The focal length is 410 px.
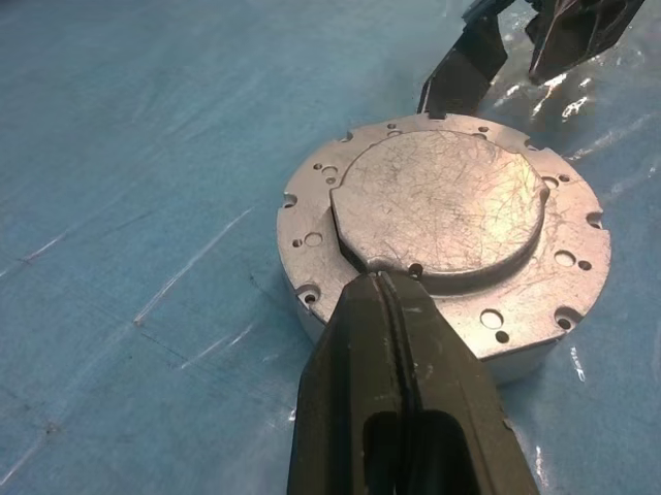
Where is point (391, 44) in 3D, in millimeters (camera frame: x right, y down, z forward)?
(40, -134, 257)

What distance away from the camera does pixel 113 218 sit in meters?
0.177

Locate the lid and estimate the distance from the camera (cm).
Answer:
[440, 201], 12.0 cm

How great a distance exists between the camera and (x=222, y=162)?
195 millimetres

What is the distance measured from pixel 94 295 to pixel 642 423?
184 mm

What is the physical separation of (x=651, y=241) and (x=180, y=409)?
17.6 centimetres

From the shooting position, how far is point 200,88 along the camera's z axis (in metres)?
0.238

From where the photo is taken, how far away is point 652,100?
0.660 ft

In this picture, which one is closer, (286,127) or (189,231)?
(189,231)

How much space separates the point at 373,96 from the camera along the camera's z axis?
22.0 cm

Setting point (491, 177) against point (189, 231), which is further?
point (189, 231)

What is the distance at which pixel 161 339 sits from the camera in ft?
0.455

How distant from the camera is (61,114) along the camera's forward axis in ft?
0.762

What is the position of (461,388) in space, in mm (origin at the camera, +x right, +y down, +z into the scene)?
(20, 21, 61)

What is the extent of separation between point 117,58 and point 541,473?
322mm

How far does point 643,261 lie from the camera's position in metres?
0.143

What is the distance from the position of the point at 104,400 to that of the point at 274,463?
5.9cm

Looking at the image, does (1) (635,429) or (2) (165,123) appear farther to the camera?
(2) (165,123)
